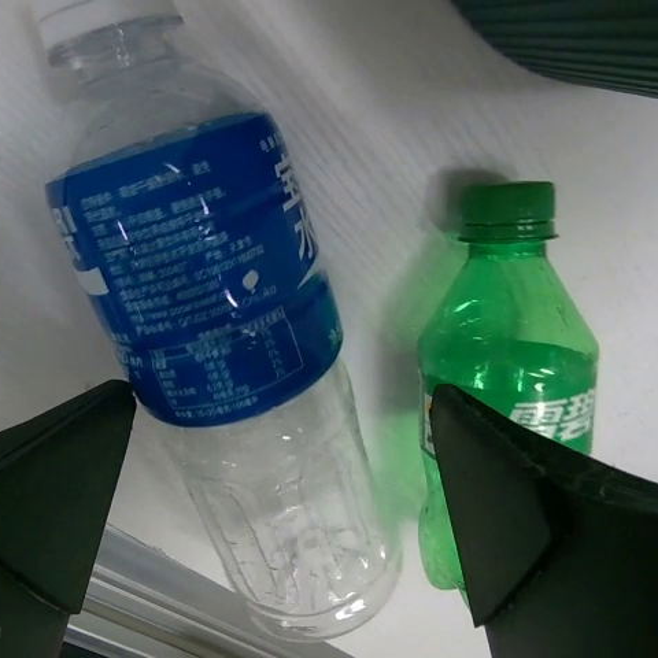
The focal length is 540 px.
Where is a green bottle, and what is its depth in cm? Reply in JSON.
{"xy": [507, 336], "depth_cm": 17.2}
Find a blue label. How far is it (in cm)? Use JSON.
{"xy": [185, 226], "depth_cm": 11.7}
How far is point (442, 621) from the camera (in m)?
0.298
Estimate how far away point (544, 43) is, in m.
0.138
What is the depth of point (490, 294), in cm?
17.6
